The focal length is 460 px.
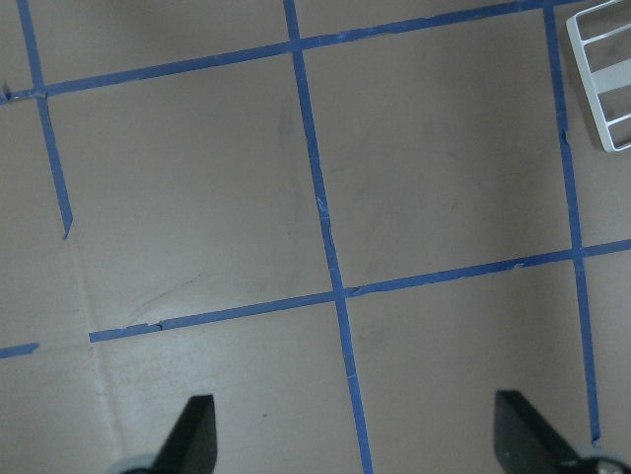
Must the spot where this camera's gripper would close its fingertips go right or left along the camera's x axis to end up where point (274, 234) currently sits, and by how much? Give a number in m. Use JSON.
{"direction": "left", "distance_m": 0.056}

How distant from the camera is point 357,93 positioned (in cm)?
43.1

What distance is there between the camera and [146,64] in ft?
1.395

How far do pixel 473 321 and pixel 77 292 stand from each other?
0.393 m

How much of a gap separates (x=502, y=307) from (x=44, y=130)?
1.558ft

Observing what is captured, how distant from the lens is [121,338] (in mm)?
453

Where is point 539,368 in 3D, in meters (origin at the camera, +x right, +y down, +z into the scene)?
(0.222, 0.137, 0.462)

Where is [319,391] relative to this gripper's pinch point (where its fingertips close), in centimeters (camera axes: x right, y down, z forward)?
(-1.2, 9.9, 30.2)

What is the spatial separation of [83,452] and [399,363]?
1.103 feet

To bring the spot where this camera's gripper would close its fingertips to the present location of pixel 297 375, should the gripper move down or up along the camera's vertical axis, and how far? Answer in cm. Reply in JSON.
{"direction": "down", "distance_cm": 8.3}

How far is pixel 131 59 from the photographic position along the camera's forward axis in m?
0.425

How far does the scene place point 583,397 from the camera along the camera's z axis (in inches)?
18.34

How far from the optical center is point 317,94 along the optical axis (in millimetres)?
430

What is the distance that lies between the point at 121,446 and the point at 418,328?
12.82 inches

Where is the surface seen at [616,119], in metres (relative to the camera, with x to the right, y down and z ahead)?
(0.281, -0.108, 0.431)

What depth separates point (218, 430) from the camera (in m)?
0.465

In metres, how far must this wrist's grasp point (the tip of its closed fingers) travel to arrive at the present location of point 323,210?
0.294

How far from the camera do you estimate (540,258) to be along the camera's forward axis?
1.475 ft

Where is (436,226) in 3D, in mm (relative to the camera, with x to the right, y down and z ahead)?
(112, -7, 445)

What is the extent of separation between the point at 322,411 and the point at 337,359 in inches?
2.21

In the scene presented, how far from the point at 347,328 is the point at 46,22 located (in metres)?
0.406

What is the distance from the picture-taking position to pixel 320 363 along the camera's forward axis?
1.504 feet
